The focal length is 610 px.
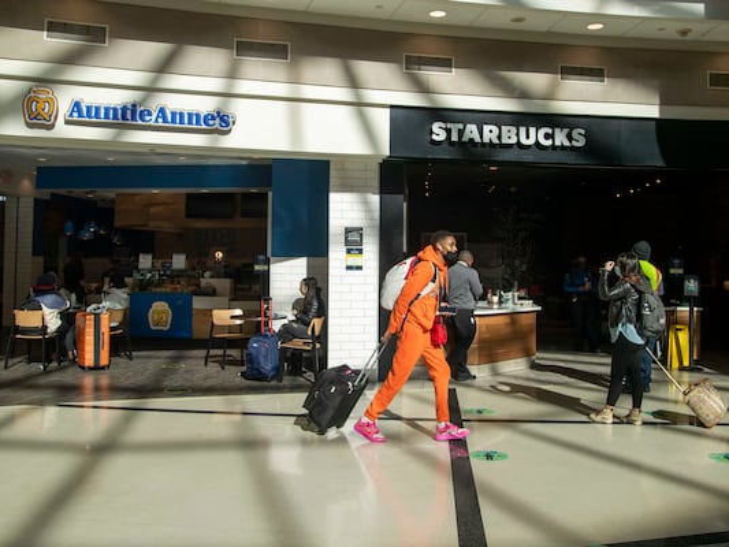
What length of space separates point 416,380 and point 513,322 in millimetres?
1659

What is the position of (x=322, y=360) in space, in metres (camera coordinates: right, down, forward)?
(-0.53, 1.08, 7.59)

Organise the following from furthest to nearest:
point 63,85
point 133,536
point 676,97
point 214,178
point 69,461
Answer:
point 214,178 > point 676,97 > point 63,85 > point 69,461 > point 133,536

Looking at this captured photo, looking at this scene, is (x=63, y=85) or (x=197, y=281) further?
(x=197, y=281)

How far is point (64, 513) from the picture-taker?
133 inches

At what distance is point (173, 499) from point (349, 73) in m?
5.08

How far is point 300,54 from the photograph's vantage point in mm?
6907

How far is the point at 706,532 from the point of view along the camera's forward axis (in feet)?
10.5

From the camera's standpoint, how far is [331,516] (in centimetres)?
339

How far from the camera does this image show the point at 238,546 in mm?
3022

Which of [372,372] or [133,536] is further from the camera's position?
[372,372]

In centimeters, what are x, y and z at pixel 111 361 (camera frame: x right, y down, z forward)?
(-345, 120, 832)

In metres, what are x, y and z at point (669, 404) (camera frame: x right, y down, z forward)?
(3.11, 1.33, 6.22)

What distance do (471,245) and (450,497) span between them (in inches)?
510

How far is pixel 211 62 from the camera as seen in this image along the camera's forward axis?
671cm

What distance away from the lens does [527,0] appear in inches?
252

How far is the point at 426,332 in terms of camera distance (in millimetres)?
4706

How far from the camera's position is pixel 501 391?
266 inches

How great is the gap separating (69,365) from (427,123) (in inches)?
218

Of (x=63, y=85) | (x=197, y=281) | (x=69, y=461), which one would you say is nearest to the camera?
(x=69, y=461)

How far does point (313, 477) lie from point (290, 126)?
426cm

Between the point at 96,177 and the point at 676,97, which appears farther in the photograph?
the point at 96,177

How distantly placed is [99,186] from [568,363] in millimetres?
7539
